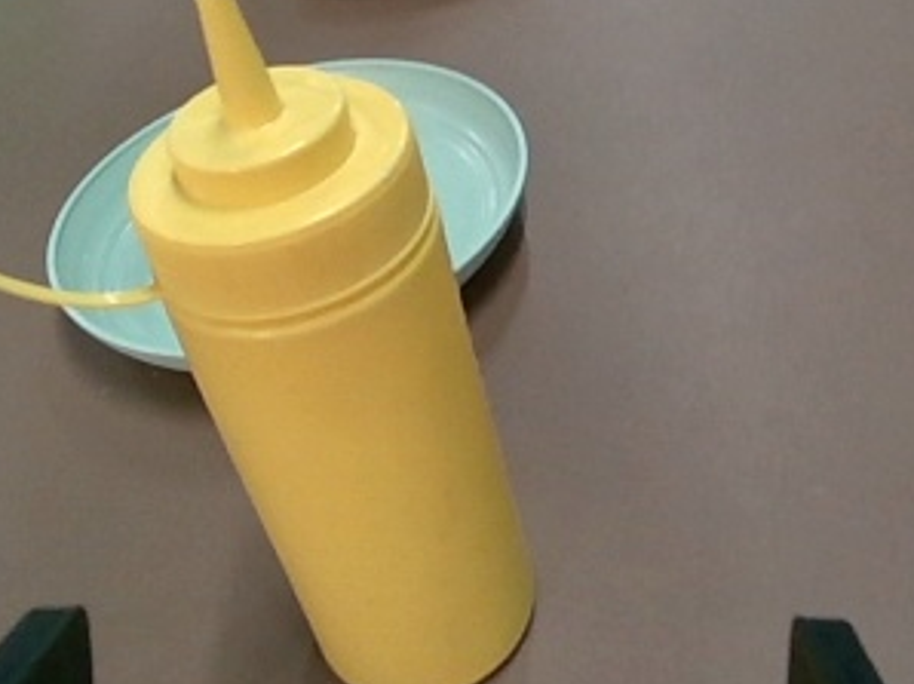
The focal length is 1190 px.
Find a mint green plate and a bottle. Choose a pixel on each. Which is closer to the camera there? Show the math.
Mint green plate: at (464, 121), depth ≈ 52.8 cm
Bottle: at (286, 213), depth ≈ 22.3 cm
Compare the depths: 22.3 < 52.8
Closer to the camera: bottle
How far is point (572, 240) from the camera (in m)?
0.472
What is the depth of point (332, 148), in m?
0.228
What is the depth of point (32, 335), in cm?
47.2
